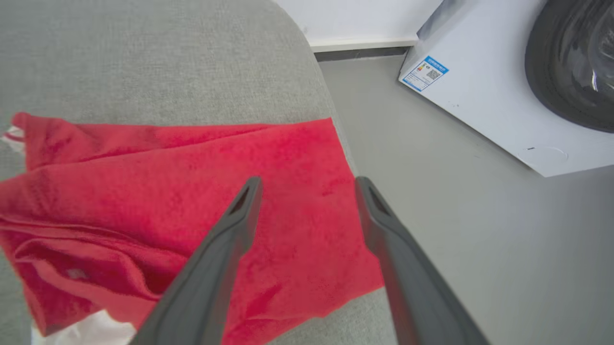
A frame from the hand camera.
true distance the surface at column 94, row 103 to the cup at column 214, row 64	Not in frame
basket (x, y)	Not in frame
